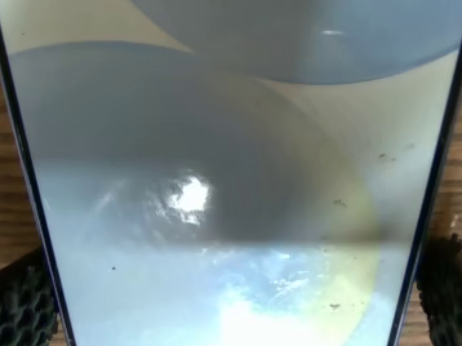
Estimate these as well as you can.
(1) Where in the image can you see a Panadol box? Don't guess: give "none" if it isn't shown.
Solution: none
(2) Give a pixel on the phone, and its distance along the optical axis in cm. Don't guess: give "none" if it isn't shown.
Solution: (227, 122), 7.2 centimeters
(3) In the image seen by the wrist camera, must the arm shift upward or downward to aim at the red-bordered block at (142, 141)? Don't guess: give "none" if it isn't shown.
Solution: none
